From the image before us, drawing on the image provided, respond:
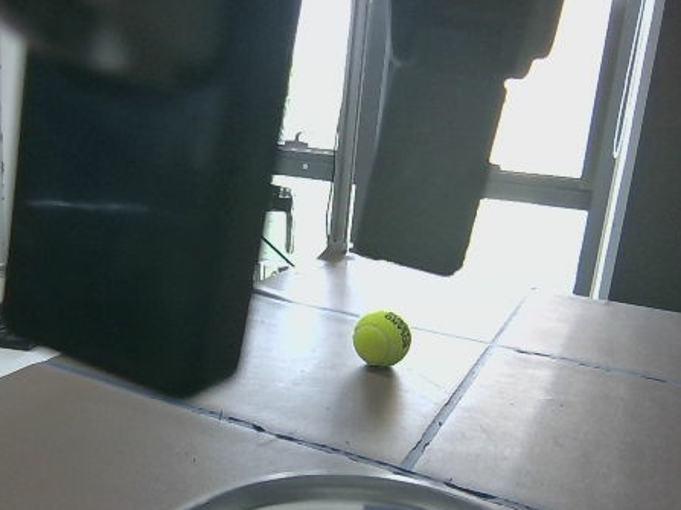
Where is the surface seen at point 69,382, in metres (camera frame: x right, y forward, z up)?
(-0.270, 0.683, -0.127)

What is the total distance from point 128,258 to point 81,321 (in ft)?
0.042

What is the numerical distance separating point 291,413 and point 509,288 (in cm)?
73.2

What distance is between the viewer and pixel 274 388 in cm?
72.4

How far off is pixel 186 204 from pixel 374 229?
7.4cm

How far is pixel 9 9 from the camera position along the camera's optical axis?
0.265 ft

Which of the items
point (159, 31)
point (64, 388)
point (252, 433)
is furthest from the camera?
point (64, 388)

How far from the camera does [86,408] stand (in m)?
0.630

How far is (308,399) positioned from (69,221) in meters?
0.625

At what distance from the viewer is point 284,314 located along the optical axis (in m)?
0.995

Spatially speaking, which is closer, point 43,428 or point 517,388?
point 43,428

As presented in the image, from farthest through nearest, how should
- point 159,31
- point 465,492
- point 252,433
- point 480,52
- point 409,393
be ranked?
point 409,393 → point 252,433 → point 465,492 → point 480,52 → point 159,31

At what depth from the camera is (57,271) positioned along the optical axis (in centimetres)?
10.2

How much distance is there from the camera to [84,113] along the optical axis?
3.80 inches

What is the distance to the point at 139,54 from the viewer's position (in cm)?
8.8

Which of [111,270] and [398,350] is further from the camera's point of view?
[398,350]

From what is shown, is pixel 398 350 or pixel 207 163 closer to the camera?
pixel 207 163

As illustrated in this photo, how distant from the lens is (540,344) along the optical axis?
0.981m

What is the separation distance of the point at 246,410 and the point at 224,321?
1.933 ft

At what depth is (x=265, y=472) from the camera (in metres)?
0.553

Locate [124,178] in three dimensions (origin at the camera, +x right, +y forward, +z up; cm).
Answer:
(-3.0, 9.6, 1.1)

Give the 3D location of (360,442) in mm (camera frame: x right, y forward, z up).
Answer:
(18, 627, -167)

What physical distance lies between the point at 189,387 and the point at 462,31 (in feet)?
0.331
